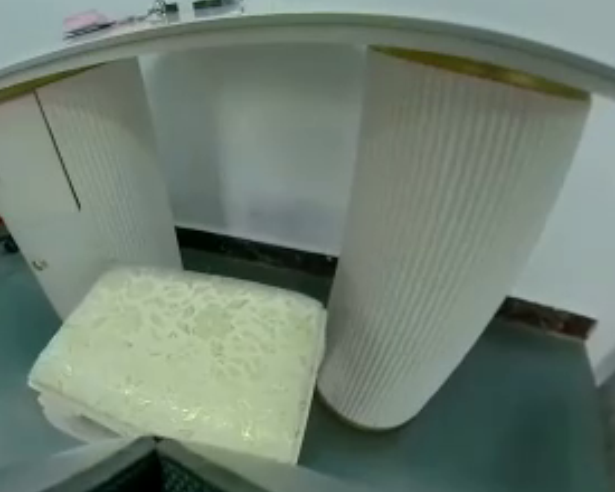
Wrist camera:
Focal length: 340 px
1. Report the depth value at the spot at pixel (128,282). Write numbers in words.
forty-six centimetres
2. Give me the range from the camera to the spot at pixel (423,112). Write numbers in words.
thirty-eight centimetres
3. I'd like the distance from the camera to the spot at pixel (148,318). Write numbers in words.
forty-two centimetres
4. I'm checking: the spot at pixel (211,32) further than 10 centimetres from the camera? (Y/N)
Y
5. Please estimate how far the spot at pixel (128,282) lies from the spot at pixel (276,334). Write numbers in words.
twenty-four centimetres
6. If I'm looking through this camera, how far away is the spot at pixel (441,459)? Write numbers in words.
seventy-three centimetres
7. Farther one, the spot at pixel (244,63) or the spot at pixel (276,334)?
the spot at pixel (244,63)
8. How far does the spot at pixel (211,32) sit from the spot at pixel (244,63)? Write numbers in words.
thirty-two centimetres
